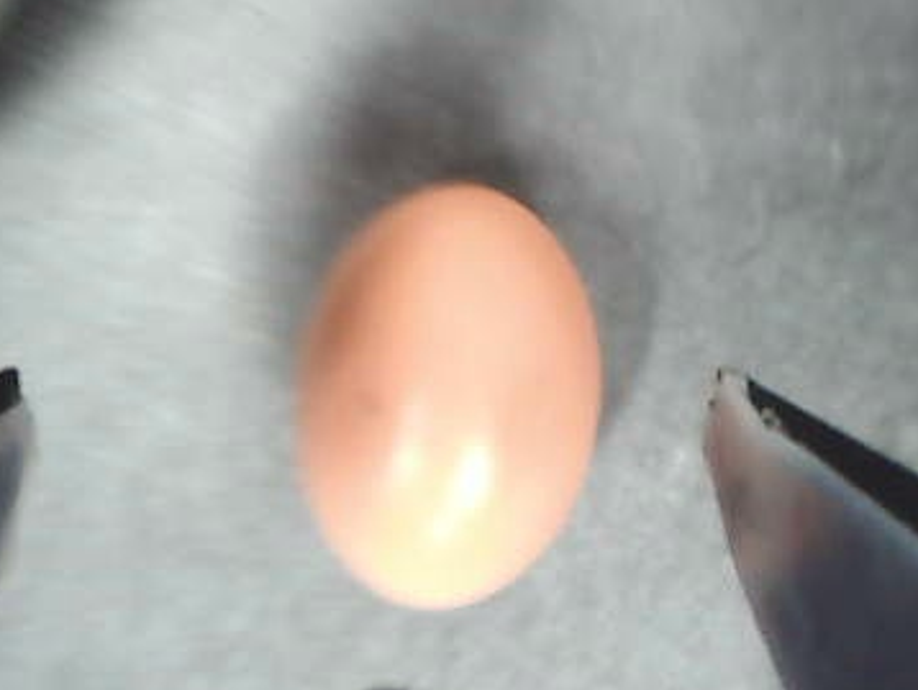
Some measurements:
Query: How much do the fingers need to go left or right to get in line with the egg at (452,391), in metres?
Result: About 0.011 m to the right.
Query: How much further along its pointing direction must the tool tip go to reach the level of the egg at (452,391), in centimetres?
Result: Something like 1.9 cm.
